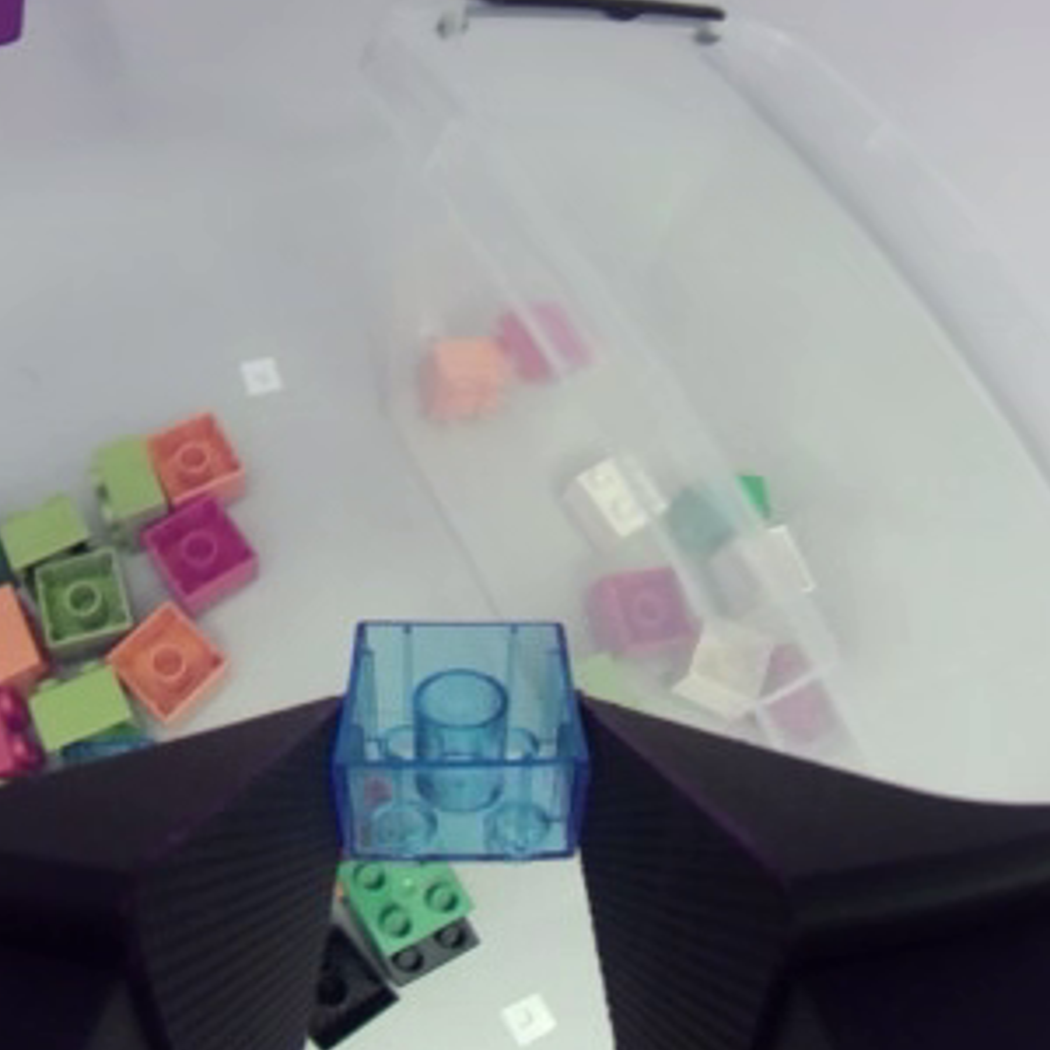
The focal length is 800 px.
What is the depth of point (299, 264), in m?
0.38
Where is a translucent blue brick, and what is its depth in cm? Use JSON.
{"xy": [460, 754], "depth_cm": 9.8}
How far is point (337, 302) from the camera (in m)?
0.37
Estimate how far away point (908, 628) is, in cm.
28.7
